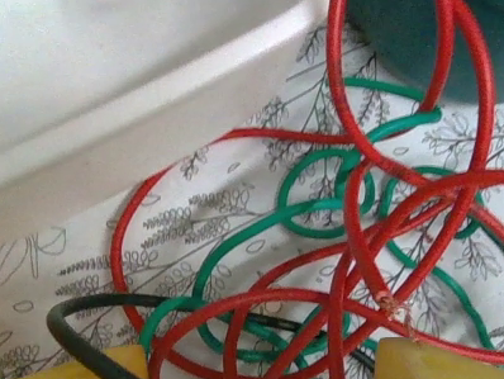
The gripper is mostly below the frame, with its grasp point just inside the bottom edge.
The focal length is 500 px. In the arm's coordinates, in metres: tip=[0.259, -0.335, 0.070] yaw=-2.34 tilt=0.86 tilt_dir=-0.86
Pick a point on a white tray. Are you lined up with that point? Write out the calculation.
White tray: at (33, 71)
Going straight down, the gripper lands at: (247, 374)
Gap right in the picture ≈ -0.072 m
Gap up in the picture ≈ 0.097 m
Picture right, in the arm's axes = (cos(yaw), sin(yaw)) = (cos(-2.34), sin(-2.34)) = (-0.696, -0.718)
Picture up, in the arm's axes = (-sin(yaw), cos(yaw)) = (0.718, -0.696)
Move = gap right × picture right + gap up × picture up = -0.072 × (-0.696, -0.718) + 0.097 × (0.718, -0.696) = (0.120, -0.016) m
Goal = tip + move = (0.259, -0.335) + (0.120, -0.016) = (0.379, -0.351) m
Length of the move = √(0.120² + (-0.016)²) = 0.121 m
Lined up (within 0.02 m)? 0.121 ≥ 0.02, so no
